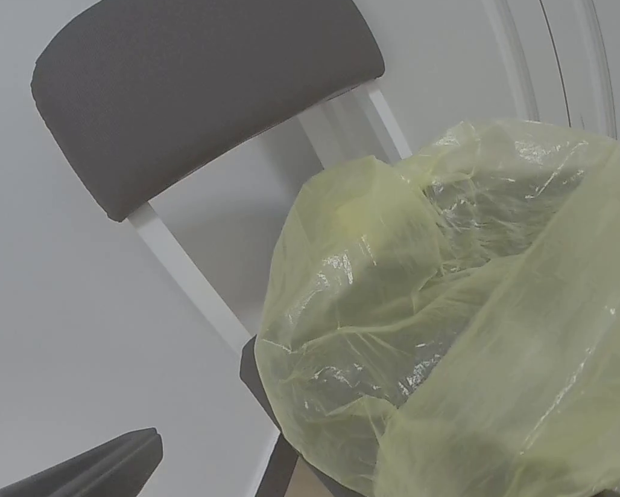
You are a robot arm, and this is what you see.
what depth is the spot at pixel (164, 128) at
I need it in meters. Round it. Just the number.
0.25
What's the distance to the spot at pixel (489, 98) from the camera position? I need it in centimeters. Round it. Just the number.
39
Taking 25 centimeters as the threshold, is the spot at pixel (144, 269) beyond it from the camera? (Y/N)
Y
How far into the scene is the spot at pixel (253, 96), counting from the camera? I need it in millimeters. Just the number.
290
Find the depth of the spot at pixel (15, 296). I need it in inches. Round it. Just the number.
11
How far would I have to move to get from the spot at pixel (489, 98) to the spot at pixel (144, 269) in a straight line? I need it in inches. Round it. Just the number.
22
